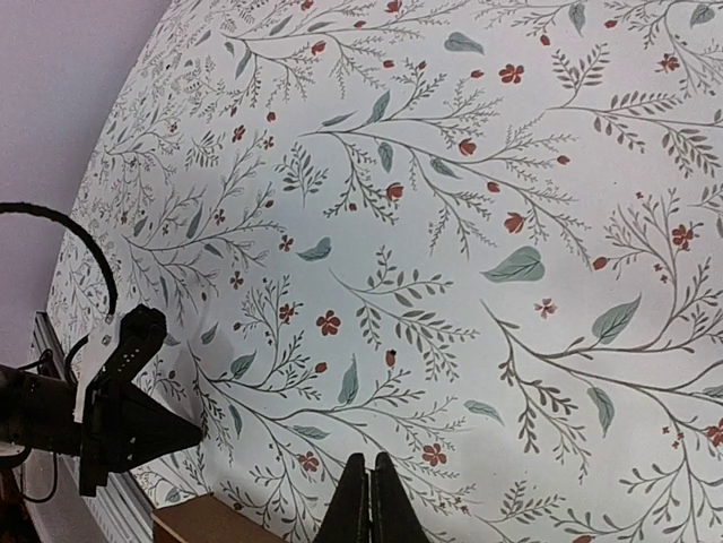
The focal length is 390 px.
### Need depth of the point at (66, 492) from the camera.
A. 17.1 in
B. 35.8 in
A.

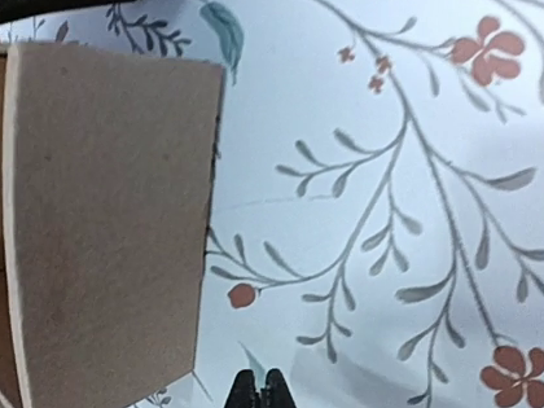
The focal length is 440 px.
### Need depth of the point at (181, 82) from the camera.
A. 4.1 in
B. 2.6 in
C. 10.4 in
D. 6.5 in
A.

